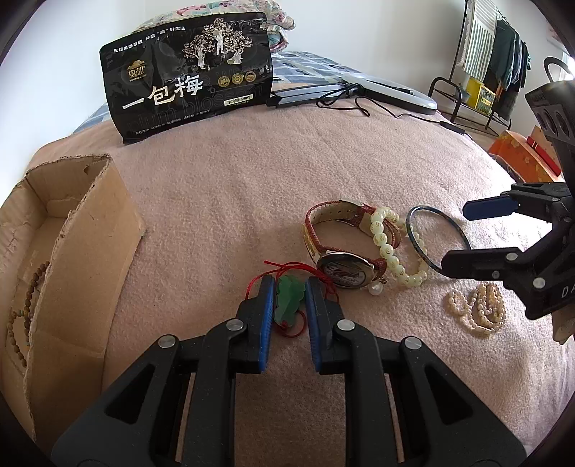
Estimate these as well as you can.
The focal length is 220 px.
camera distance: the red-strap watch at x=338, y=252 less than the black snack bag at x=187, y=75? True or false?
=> true
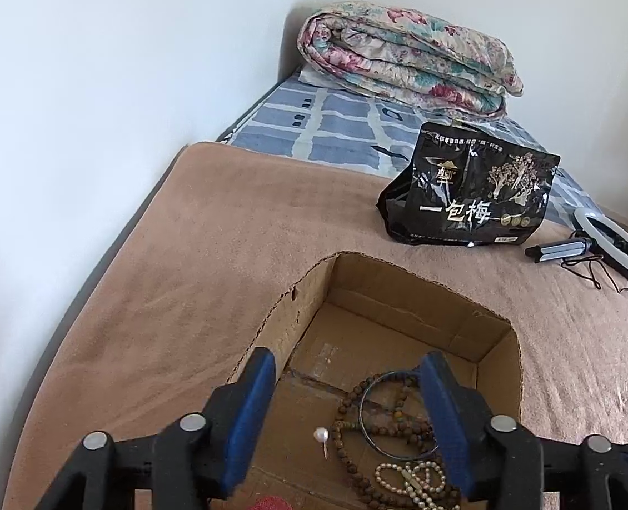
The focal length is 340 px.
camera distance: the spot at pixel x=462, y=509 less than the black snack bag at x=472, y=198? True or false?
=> true
